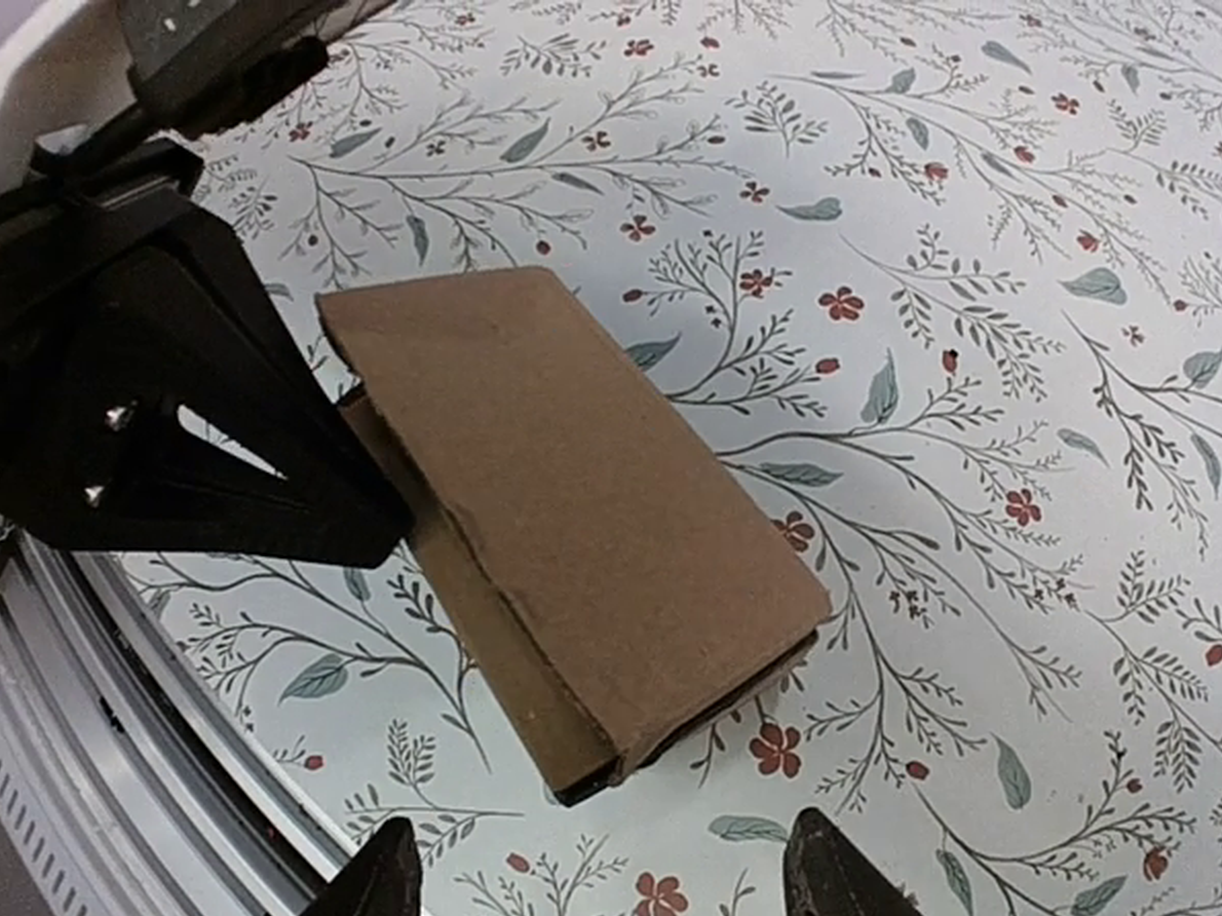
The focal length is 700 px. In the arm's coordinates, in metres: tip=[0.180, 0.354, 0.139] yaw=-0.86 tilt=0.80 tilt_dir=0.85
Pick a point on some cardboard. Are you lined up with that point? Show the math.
Cardboard: pixel (611, 576)
Spot straight below the gripper: (660, 787)
Offset right in the image ~ 0.002 m
Offset up in the image ~ 0.043 m
Image right, in the arm's axes = (cos(yaw), sin(yaw)) = (cos(-0.86), sin(-0.86)) = (0.652, -0.758)
Image up, in the arm's axes = (-sin(yaw), cos(yaw)) = (0.758, 0.652)
Move = offset right * image right + offset up * image up = 0.002 * (0.652, -0.758) + 0.043 * (0.758, 0.652) = (0.034, 0.027) m
New position = tip + move = (0.180, 0.354) + (0.034, 0.027) = (0.214, 0.381) m
Distance to move = sqrt(0.034**2 + 0.027**2) = 0.043 m
Lined up (within 0.02 m)? 0.043 >= 0.02, so no
